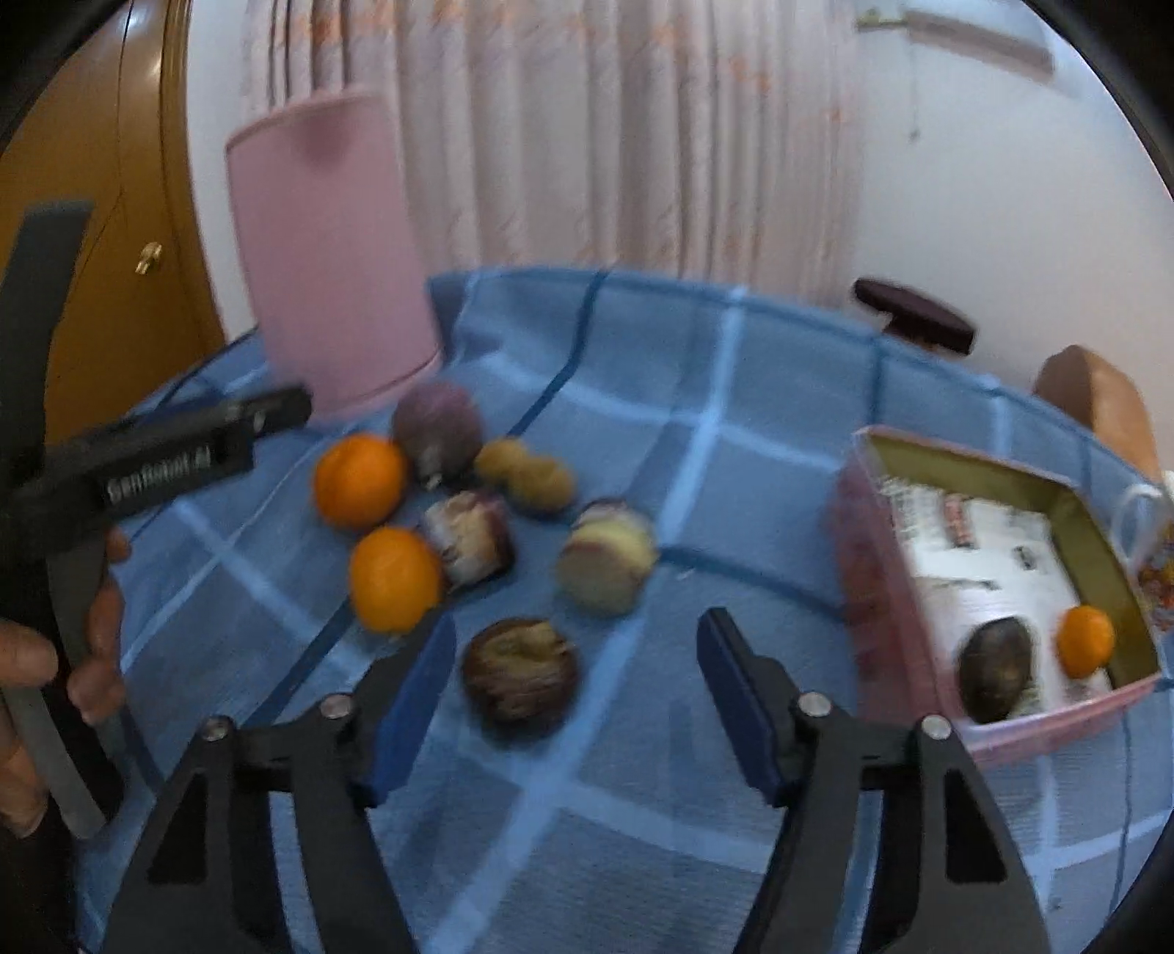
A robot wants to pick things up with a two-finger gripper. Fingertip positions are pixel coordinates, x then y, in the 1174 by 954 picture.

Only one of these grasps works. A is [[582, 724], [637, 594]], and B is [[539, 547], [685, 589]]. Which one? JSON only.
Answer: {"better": "B", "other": "finger_hits_object"}

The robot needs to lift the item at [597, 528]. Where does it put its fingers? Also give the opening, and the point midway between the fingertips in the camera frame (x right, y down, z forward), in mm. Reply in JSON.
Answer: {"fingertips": [[547, 545], [677, 592]], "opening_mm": 55, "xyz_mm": [14, 26, 173]}

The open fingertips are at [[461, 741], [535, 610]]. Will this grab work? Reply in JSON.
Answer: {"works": true}

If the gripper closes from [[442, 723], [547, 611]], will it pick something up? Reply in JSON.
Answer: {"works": true}

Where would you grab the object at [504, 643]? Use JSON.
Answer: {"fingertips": [[435, 700], [608, 654]]}

